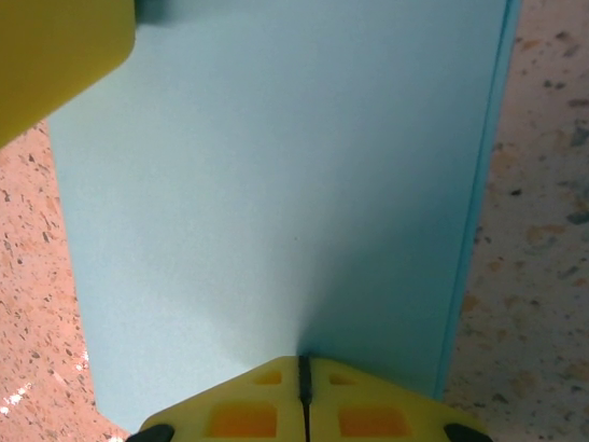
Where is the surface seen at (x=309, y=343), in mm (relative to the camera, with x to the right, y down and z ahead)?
(3, 26, 89)

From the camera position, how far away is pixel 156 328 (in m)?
0.111

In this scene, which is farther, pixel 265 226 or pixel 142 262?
pixel 142 262

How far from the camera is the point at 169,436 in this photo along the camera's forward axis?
0.200 ft

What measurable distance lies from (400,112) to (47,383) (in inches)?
6.03

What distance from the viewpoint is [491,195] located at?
0.064 metres

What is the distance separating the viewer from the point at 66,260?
120mm

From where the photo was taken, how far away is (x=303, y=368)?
8.3cm

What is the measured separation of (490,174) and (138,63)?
0.229 ft

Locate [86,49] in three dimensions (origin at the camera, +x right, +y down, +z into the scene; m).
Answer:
(-0.031, -0.026, 0.063)

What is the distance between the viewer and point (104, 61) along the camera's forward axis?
68 mm

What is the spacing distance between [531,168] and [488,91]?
0.013m

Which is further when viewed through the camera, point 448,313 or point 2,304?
point 2,304

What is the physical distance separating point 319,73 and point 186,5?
1.12 inches

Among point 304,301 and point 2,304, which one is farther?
point 2,304

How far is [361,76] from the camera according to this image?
67mm

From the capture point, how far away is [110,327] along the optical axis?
121 mm
